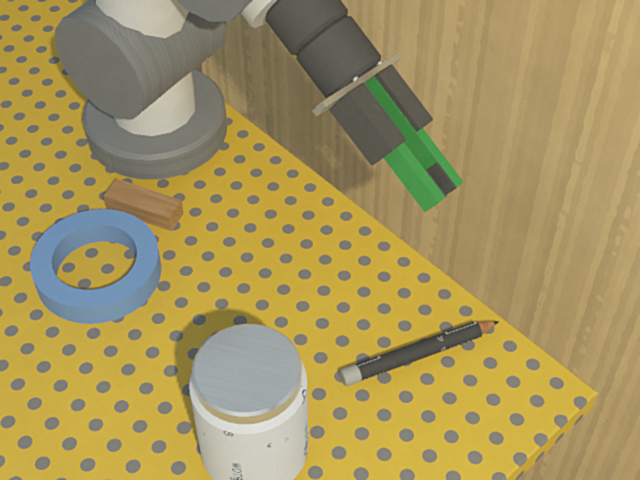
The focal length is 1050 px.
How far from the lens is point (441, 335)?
2.939ft

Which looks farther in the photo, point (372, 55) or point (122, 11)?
point (122, 11)

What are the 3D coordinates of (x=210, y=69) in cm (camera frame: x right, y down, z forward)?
(-16.5, -25.6, 157.6)

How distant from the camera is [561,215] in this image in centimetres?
113.4

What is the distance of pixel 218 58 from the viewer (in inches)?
60.54

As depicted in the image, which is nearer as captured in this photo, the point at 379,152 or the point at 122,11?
the point at 379,152

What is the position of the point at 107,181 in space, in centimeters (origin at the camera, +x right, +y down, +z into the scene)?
(-21.0, -5.8, 103.4)

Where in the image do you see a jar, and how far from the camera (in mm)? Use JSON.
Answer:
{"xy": [250, 404], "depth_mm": 731}

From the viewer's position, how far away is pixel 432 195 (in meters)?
0.84

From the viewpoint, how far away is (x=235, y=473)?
2.578 feet

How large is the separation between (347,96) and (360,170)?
22.44 inches

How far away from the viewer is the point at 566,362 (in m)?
1.28

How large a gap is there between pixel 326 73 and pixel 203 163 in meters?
0.24

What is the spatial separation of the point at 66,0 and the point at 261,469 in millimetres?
679

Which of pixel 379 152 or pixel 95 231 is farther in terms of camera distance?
pixel 95 231

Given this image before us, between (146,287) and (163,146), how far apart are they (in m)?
0.16

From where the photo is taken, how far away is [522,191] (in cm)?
116.3

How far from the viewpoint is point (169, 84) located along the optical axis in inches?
38.09
